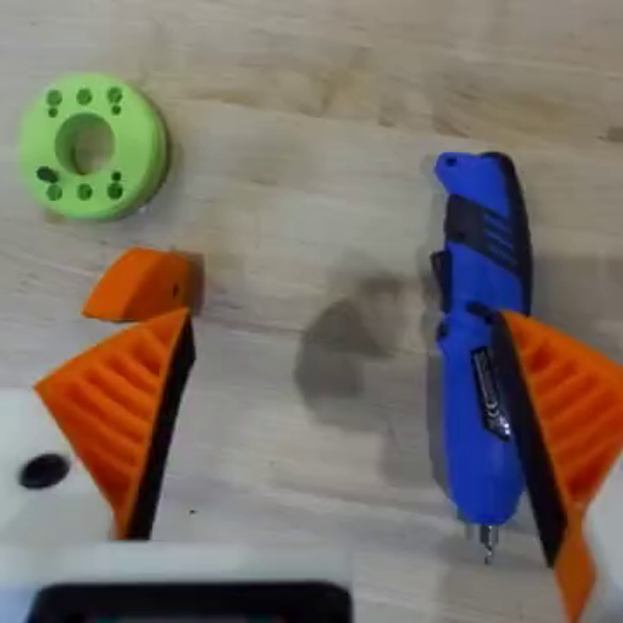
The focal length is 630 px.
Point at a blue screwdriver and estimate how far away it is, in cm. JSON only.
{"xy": [483, 260], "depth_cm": 33.9}
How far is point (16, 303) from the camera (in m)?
0.40
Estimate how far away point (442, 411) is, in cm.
37.8
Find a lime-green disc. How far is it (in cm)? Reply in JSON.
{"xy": [87, 97], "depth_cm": 38.7}
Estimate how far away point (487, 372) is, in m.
0.33
